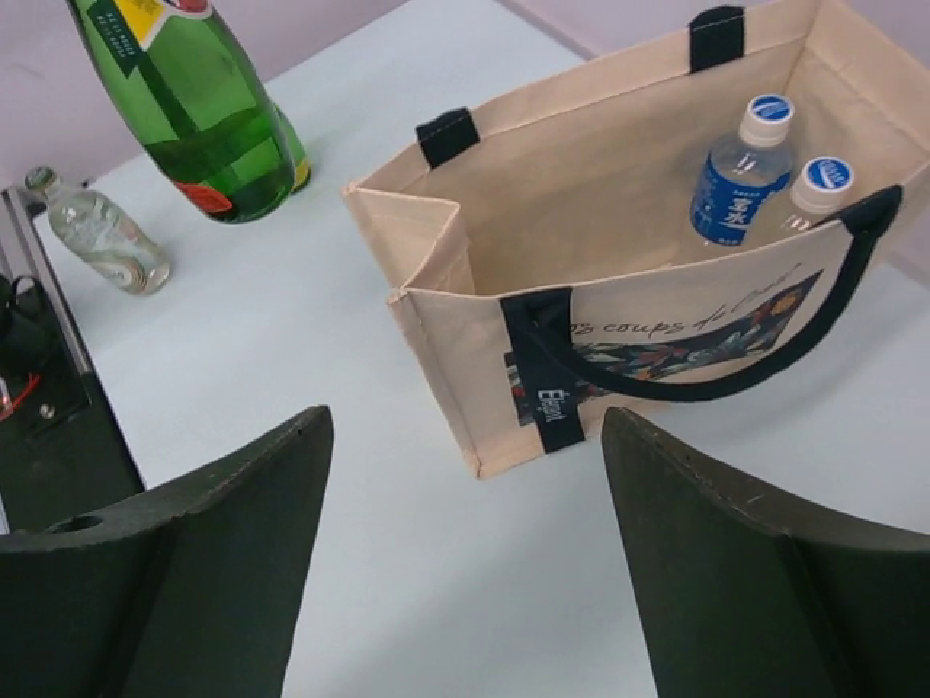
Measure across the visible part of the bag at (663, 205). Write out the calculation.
Physical span ~ 23.3 cm
Opposite edges: (606, 56), (736, 391)
Span in the image = sqrt((736 - 606)**2 + (391 - 56)**2) = 359 px
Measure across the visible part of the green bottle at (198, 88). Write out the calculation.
Physical span ~ 6.5 cm
Opposite edges: (131, 129), (248, 58)
Span in the image = sqrt((248 - 131)**2 + (129 - 58)**2) = 137 px
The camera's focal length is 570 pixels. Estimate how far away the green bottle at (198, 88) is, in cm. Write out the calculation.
Depth = focal length * physical span / span in the image = 570 * 6.5 / 137 = 27.0 cm
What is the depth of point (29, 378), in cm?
61.3
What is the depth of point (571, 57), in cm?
73.7
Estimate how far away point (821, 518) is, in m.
0.08
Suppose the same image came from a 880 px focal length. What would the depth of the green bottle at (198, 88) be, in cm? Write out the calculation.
Depth = focal length * physical span / span in the image = 880 * 6.5 / 137 = 41.8 cm
